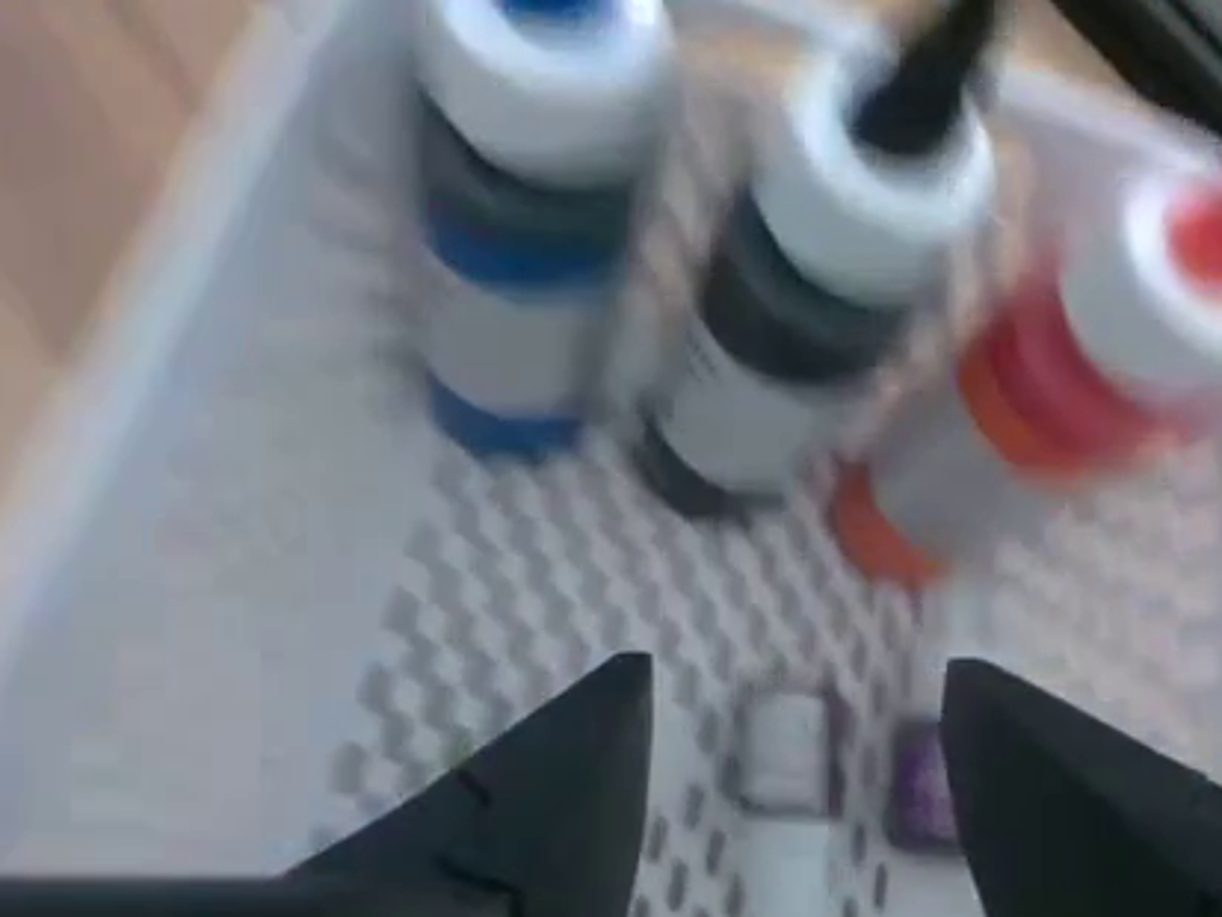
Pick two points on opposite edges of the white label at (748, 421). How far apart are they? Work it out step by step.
Physical size ≈ 2.7 cm
Endpoints: (666, 387), (813, 448)
Size in the image = √((813 - 666)² + (448 - 387)²) = 159 px
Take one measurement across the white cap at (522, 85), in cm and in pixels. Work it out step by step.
Physical size ≈ 2.9 cm
Endpoints: (424, 85), (673, 85)
Size in the image = 673 - 424 = 249 px
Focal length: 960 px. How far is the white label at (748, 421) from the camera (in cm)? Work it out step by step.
Distance = focal length · physical size / size in the image = 960 · 2.7 / 159 = 16.3 cm
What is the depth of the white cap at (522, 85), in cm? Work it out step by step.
Distance = focal length · physical size / size in the image = 960 · 2.9 / 249 = 11.2 cm
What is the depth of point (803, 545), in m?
0.205
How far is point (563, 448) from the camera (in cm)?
19.5
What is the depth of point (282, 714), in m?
0.169
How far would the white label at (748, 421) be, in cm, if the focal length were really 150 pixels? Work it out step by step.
Distance = focal length · physical size / size in the image = 150 · 2.7 / 159 = 2.5 cm
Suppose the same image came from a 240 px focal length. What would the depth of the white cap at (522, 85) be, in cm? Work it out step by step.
Distance = focal length · physical size / size in the image = 240 · 2.9 / 249 = 2.8 cm
